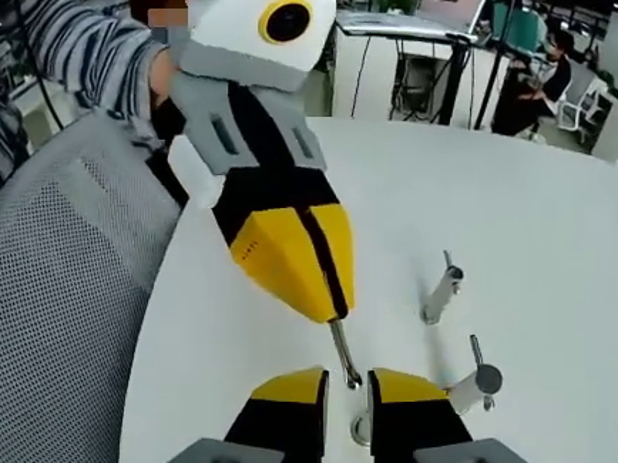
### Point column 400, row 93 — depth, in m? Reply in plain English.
The camera sees point column 400, row 93 at a depth of 2.306 m.

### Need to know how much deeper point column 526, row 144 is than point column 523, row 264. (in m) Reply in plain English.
The distance from the camera to point column 526, row 144 exceeds that to point column 523, row 264 by 0.213 m.

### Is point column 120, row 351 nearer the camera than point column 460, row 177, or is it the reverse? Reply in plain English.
Comparing point column 120, row 351 and point column 460, row 177, the smaller distance from the camera belongs to point column 120, row 351.

